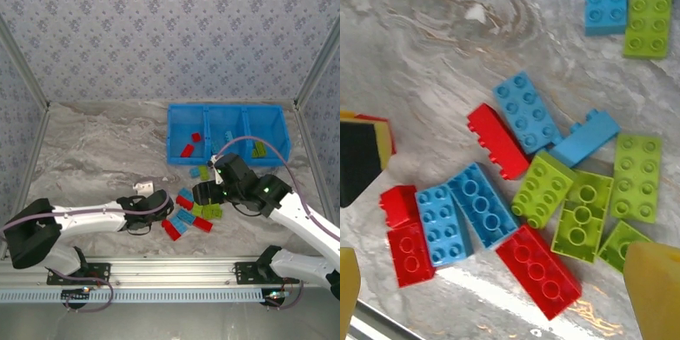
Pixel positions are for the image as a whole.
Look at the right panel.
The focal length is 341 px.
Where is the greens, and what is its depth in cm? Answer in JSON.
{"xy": [637, 179], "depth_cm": 25.3}
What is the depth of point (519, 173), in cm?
25.7
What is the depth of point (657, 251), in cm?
8.1
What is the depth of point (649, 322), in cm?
8.1
